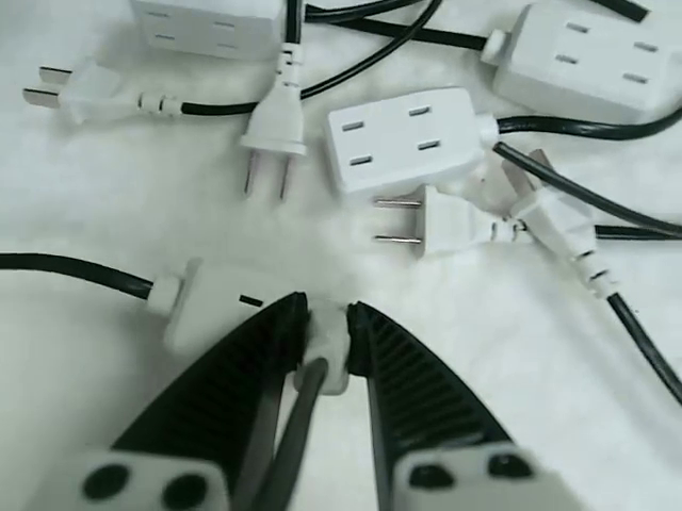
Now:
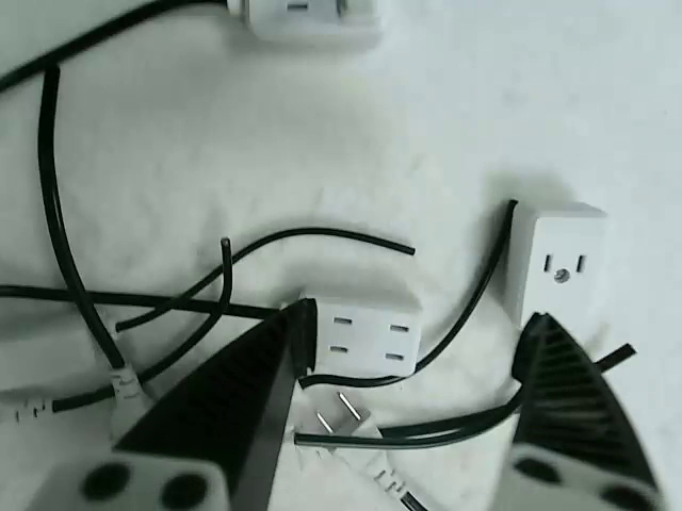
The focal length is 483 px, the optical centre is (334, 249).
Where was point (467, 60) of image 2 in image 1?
out of view
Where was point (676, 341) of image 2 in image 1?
out of view
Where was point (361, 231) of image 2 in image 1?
out of view
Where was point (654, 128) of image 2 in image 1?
out of view
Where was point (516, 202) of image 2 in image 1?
out of view
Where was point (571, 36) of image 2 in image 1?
out of view
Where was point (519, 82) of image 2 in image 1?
out of view
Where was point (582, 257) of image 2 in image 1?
out of view
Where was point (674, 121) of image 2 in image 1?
out of view
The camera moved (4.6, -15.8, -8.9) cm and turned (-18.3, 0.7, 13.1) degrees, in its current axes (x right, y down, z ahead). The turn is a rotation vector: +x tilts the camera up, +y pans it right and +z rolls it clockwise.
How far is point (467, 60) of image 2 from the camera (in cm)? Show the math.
Match in image 1: out of view, so can't triangulate
Estimated depth ≈ 18.3 cm
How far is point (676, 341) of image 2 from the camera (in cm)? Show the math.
Match in image 1: out of view, so can't triangulate
Estimated depth ≈ 20.6 cm
